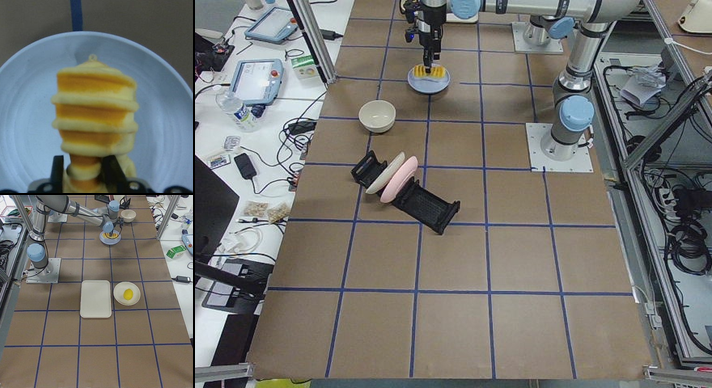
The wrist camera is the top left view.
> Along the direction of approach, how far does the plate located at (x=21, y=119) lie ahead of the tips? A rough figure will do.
0.07 metres.
